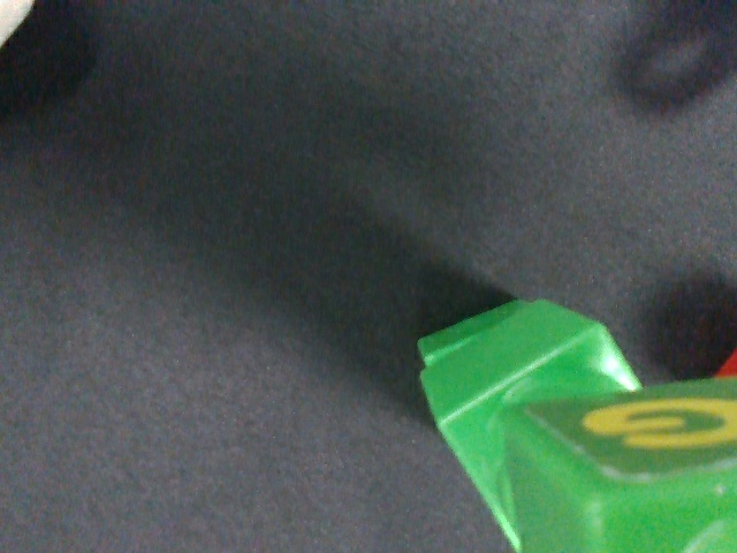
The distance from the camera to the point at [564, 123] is 19.1 centimetres.
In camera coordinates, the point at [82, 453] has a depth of 19.6 centimetres.
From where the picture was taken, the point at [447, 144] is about 19.3 centimetres away.
